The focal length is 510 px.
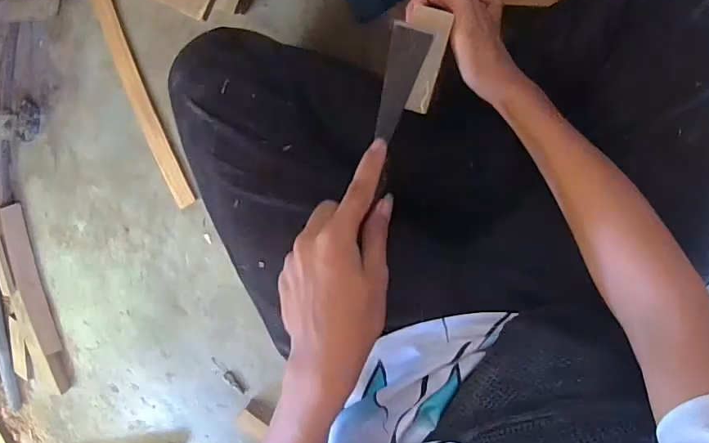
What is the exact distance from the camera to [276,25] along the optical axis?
59.2cm

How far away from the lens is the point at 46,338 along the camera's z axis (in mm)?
912

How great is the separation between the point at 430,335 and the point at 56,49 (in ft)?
2.322

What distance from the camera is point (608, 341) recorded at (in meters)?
0.315

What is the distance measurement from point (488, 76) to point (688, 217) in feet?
0.671

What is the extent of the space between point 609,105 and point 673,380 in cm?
22.3

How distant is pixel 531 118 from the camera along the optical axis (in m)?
0.375

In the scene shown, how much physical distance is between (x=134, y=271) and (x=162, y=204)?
143 mm

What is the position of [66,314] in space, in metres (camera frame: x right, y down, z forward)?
(-0.576, 0.183, 0.874)

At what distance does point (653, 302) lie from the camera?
0.264 meters

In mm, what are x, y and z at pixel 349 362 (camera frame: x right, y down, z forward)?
(-4, 98, 341)

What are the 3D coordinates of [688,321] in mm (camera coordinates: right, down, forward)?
(191, 59, 240)

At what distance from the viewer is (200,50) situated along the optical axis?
1.518 ft

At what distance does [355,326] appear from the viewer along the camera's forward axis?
339mm

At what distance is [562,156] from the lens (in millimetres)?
345

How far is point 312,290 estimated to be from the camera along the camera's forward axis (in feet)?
1.135
